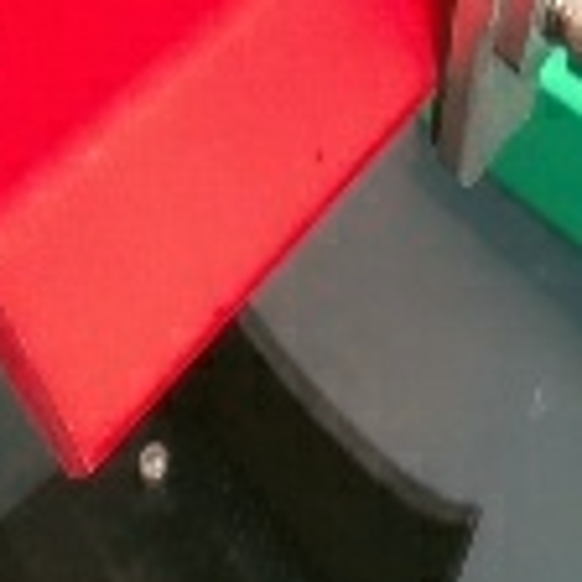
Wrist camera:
Quick one: the surface at column 215, row 184 or the surface at column 127, row 506, which is farther out from the camera? surface at column 127, row 506
How far from the surface at column 215, row 184 is the surface at column 85, row 579? Measure in centimetres. Leave out the unit. 17.6
When you look at this photo, can you tell me which of the two, the surface at column 85, row 579 or the surface at column 309, row 345, is positioned farther away from the camera that took it? surface at column 309, row 345
Which is farther out, the surface at column 444, row 246 or the surface at column 319, row 179? surface at column 444, row 246
need distance the surface at column 444, row 246 to the surface at column 226, row 496
Measure in centimetres. Leave out the unit. 13.9
I need to know: is the surface at column 226, row 496 over 49 cm from the camera? (Y/N) N
Find the distance between the surface at column 309, row 345 and the surface at column 319, row 179. Measure in centimetres. Leave out the unit. 20.2
